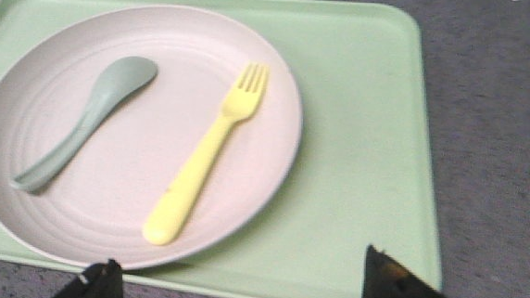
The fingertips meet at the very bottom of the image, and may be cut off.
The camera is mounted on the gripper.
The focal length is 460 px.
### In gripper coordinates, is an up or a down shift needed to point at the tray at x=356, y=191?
Down

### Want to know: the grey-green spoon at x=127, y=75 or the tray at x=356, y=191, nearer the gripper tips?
The tray

